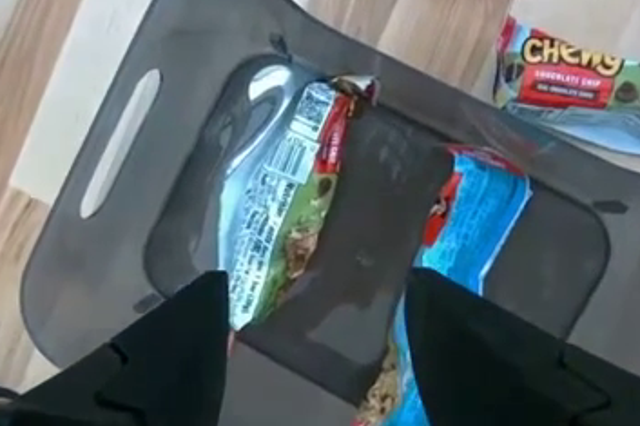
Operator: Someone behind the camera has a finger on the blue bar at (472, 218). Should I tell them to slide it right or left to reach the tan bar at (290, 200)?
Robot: Left.
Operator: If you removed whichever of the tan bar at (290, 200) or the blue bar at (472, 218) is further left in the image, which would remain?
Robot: The blue bar.
